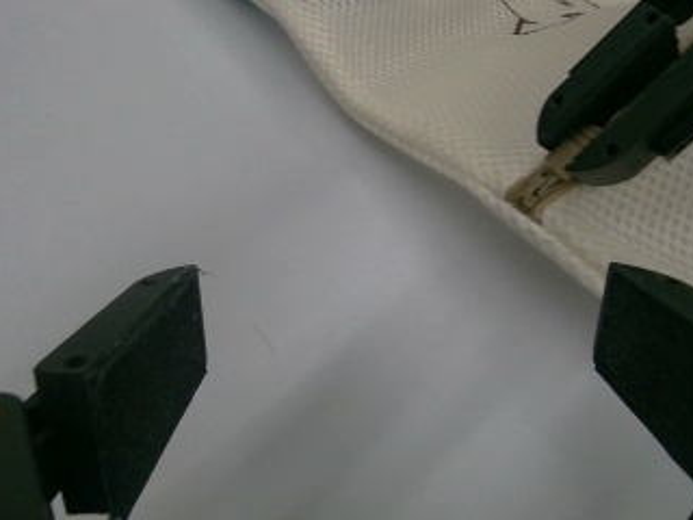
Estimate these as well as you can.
- Check if point [475, 490] is closer to camera than point [284, 399]. (Y/N)
- Y.
- Which is farther from the spot the photo was taken from, point [676, 479] or point [349, 464]?
- Point [349, 464].
- Estimate the distance from the camera to point [473, 284].
- 17.7 cm.
- distance from point [676, 479] to point [473, 284]?
- 8.4 cm.
- Which object has the greater depth, point [371, 232] or point [551, 490]?
- Point [371, 232].
- how far apart point [349, 464] and point [551, 490]
- 6.5 cm.
